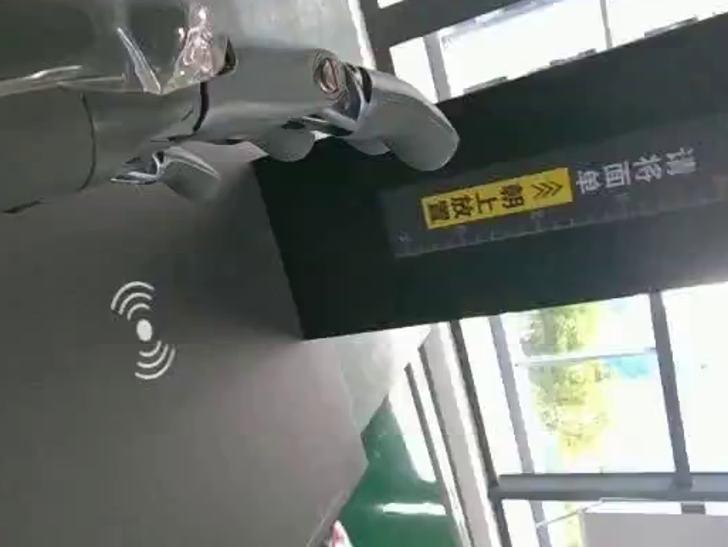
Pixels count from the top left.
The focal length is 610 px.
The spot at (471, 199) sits 16.0 inches from the camera.
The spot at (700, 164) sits 13.9 inches from the camera.
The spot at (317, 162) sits 17.5 inches from the camera.
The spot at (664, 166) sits 14.2 inches from the camera.
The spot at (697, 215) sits 14.1 inches from the camera.
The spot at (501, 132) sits 15.3 inches from the camera.
